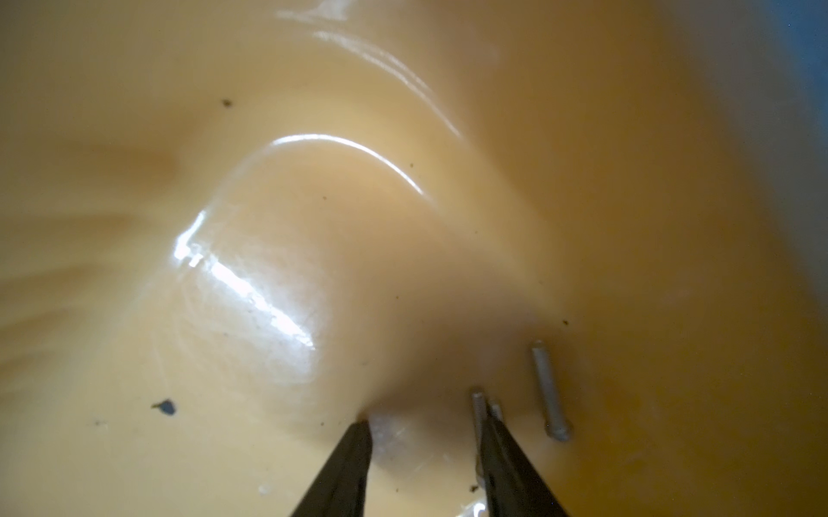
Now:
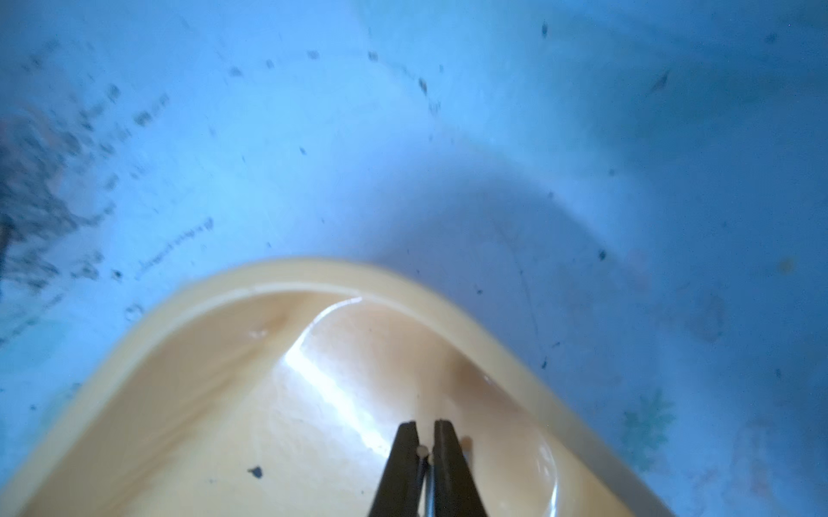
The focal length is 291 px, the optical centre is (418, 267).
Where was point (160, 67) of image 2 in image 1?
out of view
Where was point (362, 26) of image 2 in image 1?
out of view
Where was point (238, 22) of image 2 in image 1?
out of view
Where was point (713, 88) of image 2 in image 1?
out of view
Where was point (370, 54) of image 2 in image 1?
out of view
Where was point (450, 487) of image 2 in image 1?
on the gripper
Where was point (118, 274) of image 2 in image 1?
out of view
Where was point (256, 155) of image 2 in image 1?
out of view
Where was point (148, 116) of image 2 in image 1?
out of view
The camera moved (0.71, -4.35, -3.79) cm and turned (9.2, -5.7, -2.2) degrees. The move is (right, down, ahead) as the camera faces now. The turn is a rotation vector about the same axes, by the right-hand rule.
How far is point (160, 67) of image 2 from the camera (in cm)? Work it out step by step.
Same point in image 1: out of view, so can't triangulate
Estimated depth: about 11.0 cm
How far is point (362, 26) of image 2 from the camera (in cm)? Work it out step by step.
Same point in image 1: out of view, so can't triangulate
Estimated depth: about 10.8 cm
